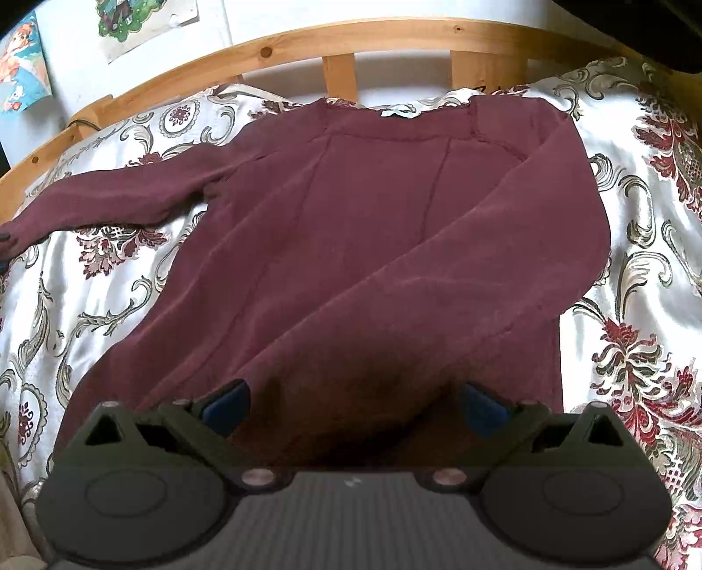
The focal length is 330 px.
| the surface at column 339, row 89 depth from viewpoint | 419 millimeters |
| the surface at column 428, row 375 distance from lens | 188 millimeters |
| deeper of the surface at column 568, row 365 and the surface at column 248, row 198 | The surface at column 248, row 198 |
